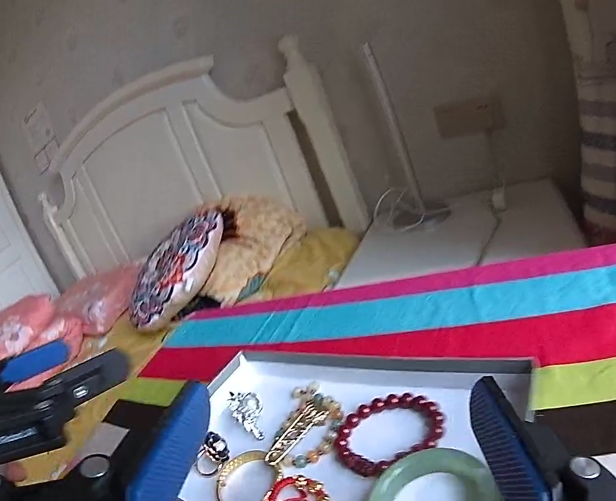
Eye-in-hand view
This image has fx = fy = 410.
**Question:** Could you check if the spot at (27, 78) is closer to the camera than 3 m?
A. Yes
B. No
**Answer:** A

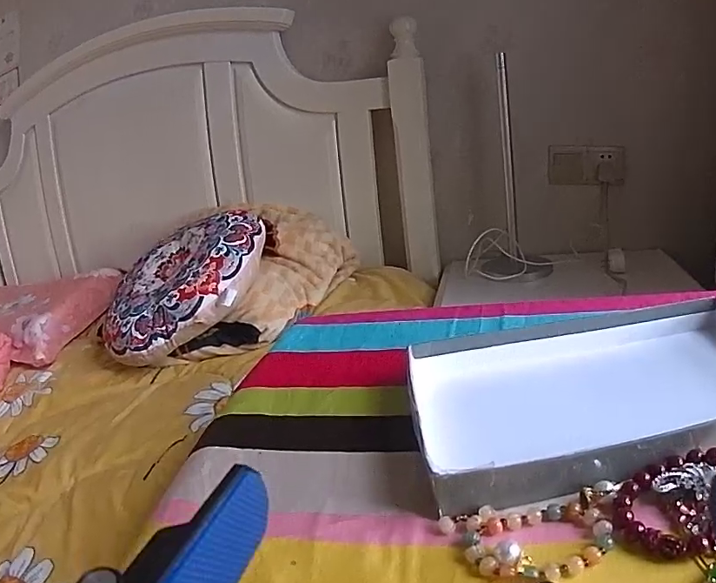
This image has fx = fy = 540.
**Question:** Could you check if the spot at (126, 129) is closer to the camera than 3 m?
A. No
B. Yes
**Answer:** B

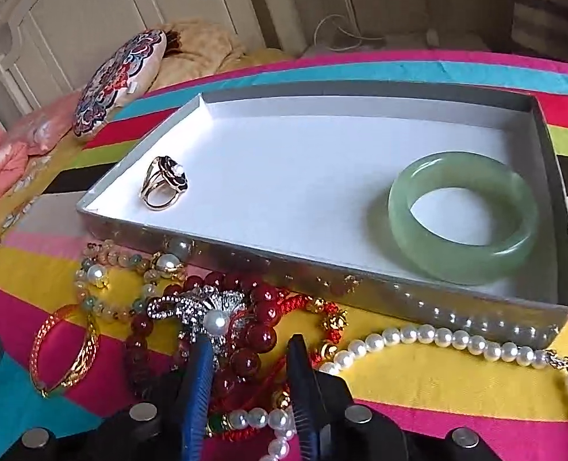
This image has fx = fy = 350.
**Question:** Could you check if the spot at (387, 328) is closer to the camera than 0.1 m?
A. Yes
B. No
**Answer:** B

